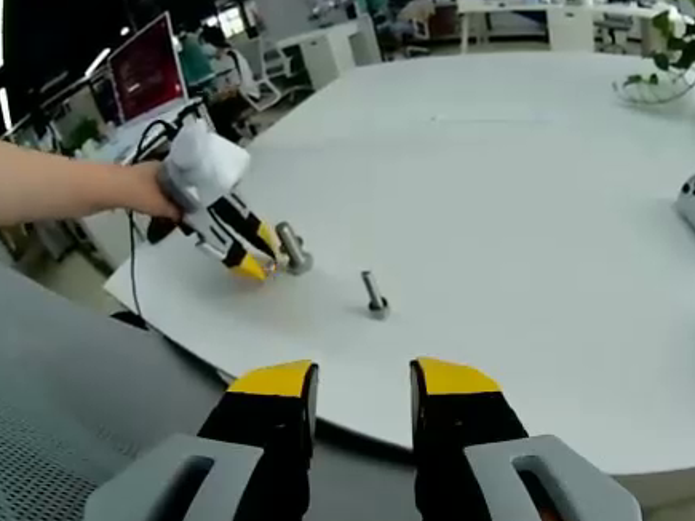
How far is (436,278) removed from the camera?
0.352 meters

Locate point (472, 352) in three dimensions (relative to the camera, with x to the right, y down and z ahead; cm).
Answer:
(10.9, 8.4, 27.9)

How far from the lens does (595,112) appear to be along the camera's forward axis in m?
0.488

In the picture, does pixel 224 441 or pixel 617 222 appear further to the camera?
pixel 617 222

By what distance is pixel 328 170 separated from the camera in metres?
0.600

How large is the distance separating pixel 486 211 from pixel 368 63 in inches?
151.91

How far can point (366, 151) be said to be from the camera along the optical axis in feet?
2.016

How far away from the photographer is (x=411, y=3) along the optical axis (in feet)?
11.831

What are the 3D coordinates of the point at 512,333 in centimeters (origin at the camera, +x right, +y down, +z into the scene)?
(14.7, 7.0, 27.7)

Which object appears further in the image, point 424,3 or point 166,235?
point 424,3

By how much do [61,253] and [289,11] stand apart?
16.767 feet

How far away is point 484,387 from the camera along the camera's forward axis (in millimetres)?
92

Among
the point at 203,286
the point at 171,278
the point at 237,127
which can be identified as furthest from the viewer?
the point at 237,127

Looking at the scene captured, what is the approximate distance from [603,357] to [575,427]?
0.069m

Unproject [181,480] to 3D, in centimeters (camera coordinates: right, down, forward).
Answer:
(-3.3, 4.7, 5.3)

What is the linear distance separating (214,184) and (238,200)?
0.324 ft

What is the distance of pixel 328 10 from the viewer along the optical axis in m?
4.267

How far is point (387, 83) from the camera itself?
91.8cm

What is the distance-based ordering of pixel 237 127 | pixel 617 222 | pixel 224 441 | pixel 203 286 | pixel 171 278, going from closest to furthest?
pixel 224 441 < pixel 617 222 < pixel 203 286 < pixel 171 278 < pixel 237 127

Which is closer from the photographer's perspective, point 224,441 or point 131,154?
point 224,441

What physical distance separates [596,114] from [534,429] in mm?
599

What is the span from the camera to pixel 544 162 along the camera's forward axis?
0.433 metres

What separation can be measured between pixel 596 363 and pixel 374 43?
4097 millimetres
